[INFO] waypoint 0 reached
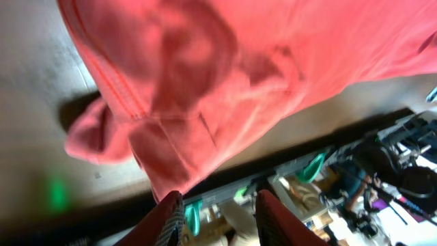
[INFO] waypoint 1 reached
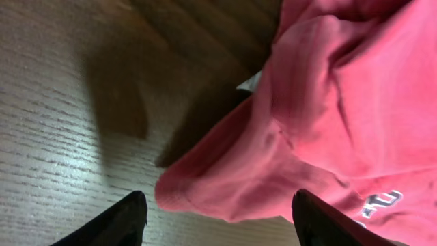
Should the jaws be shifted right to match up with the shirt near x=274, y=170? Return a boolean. True
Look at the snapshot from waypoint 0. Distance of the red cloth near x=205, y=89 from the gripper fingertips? Around 70 mm
